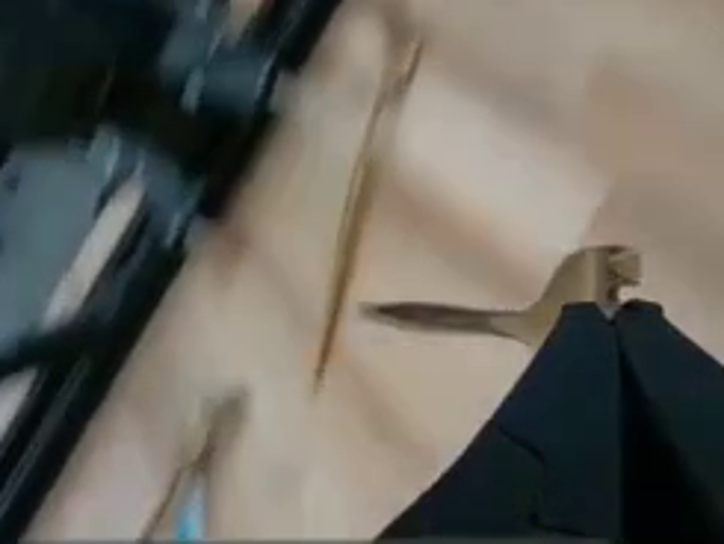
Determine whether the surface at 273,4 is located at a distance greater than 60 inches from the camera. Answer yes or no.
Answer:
No.
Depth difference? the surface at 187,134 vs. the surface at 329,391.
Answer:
About 6.3 inches further away.
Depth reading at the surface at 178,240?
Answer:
It's roughly 24.9 inches from the lens.
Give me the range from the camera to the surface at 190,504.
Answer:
Its depth is about 21.0 inches.
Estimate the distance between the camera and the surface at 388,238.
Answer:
Depth: 18.7 inches.
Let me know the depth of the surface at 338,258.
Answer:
Around 19.8 inches.
